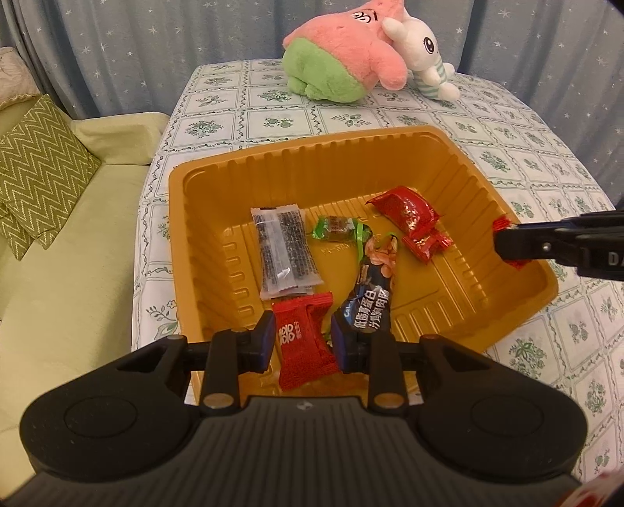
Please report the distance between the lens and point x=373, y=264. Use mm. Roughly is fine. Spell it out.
two hundred sixteen millimetres
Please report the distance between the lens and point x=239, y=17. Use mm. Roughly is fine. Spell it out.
five hundred sixty-nine millimetres
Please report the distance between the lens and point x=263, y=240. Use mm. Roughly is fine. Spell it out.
two hundred thirty-four millimetres
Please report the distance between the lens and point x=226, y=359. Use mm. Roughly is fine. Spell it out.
eighty millimetres
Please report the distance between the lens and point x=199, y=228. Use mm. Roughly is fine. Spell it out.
two hundred fifteen millimetres
